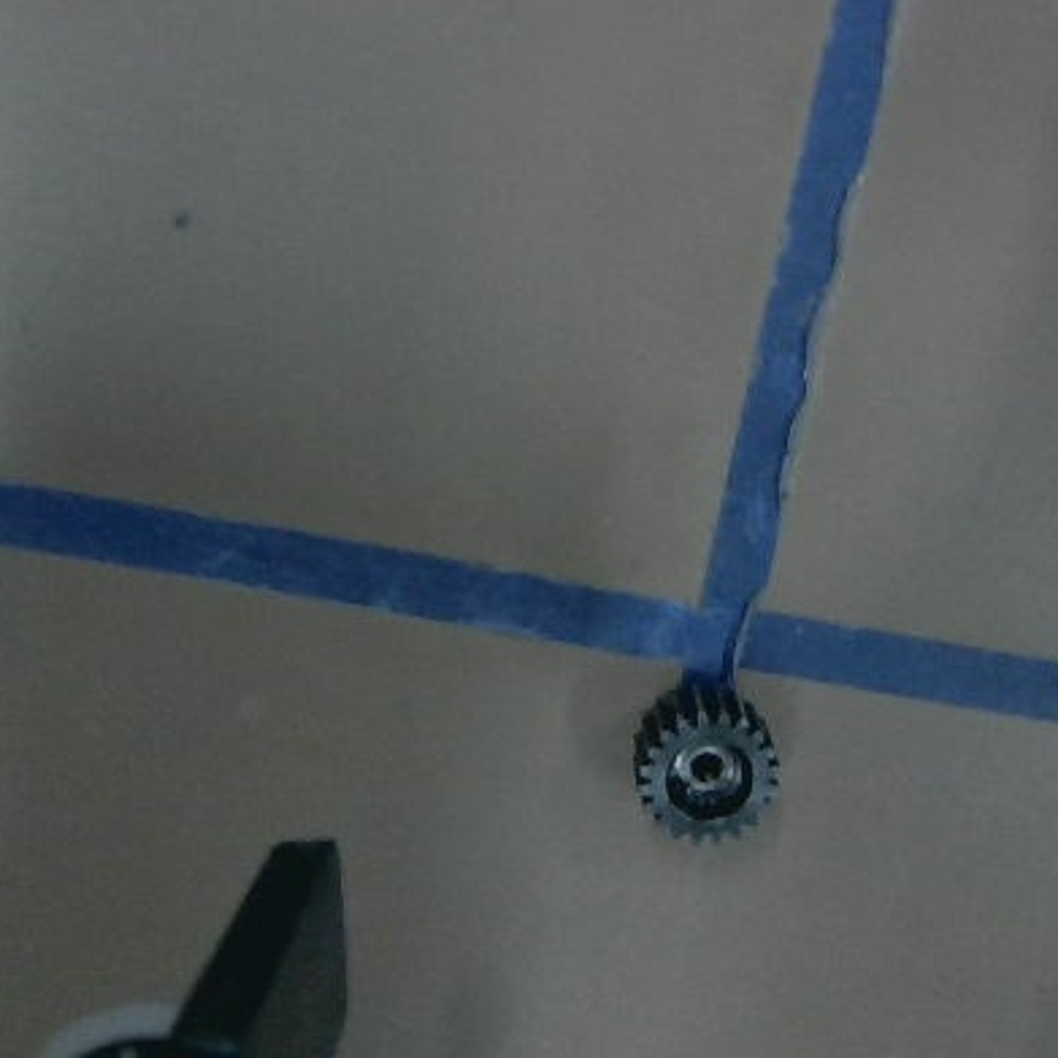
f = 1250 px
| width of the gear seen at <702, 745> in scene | 0.021m. |
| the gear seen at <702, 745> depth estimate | 0.191m. |
